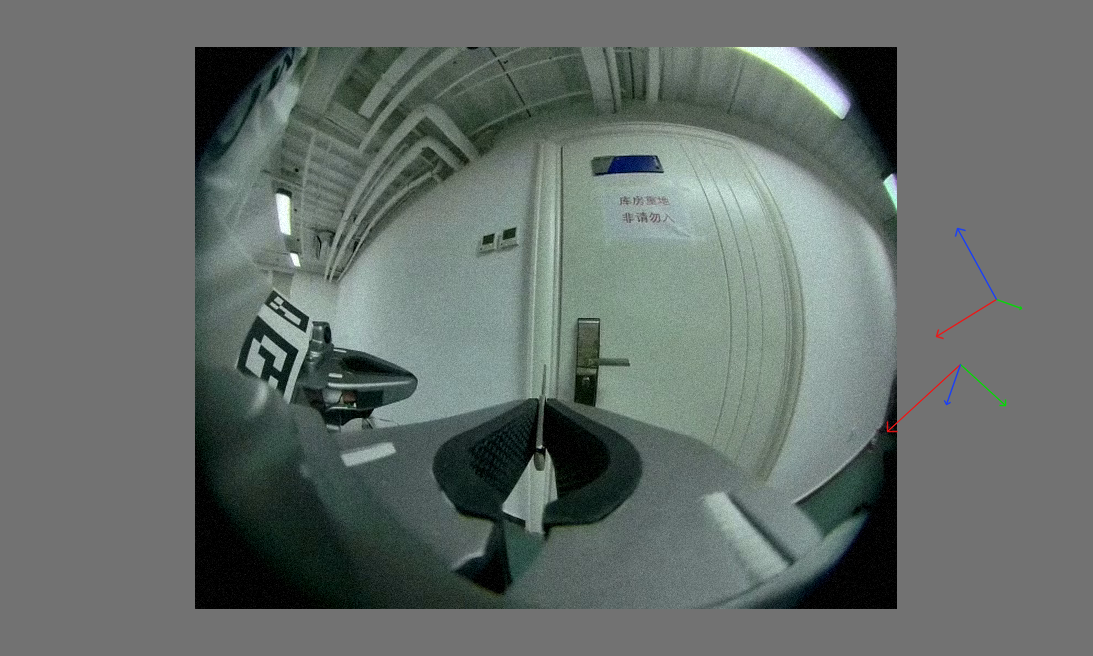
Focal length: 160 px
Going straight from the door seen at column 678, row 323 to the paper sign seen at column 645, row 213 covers thirty-seven centimetres.
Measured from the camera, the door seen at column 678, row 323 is forty-one centimetres away.
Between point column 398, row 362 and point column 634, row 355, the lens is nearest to point column 634, row 355.
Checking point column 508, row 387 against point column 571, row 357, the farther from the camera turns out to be point column 508, row 387.
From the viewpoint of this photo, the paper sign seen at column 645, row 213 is forty-five centimetres away.
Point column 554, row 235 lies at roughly fifty-five centimetres from the camera.
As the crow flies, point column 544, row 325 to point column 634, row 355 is twenty-nine centimetres.
